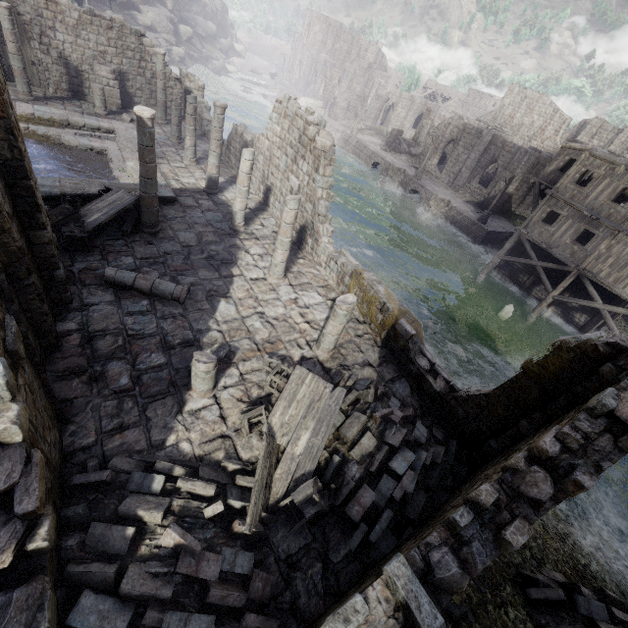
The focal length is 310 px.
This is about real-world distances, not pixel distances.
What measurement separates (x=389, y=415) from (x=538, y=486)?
3571 mm

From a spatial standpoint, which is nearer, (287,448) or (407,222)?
(287,448)

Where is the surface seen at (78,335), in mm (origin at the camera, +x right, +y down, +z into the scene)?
(-5800, 521, 7750)

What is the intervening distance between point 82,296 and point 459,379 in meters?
15.7

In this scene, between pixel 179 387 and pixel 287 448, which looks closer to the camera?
pixel 287 448

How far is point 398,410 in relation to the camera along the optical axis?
338 inches

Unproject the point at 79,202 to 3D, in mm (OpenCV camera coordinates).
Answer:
(-8262, -3932, 11086)

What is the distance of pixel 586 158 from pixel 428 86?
76.9 meters

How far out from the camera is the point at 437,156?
132ft

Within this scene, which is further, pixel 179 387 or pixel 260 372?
pixel 260 372

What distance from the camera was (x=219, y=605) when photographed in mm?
4809

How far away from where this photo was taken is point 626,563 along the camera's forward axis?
1054 cm

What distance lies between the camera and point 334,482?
696cm

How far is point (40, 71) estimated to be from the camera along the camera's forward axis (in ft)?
61.3

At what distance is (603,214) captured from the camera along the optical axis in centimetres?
1920

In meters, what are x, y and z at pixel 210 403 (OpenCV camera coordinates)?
(-2.50, 2.17, 7.59)

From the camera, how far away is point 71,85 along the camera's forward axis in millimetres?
19703

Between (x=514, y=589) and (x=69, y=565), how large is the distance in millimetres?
9732

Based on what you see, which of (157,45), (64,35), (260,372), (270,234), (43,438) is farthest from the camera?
(157,45)

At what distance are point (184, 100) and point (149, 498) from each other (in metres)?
26.7

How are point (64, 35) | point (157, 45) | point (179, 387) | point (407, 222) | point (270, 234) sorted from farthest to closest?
1. point (157, 45)
2. point (407, 222)
3. point (64, 35)
4. point (270, 234)
5. point (179, 387)

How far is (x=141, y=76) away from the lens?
21.1 m

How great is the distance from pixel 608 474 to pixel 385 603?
16.0m
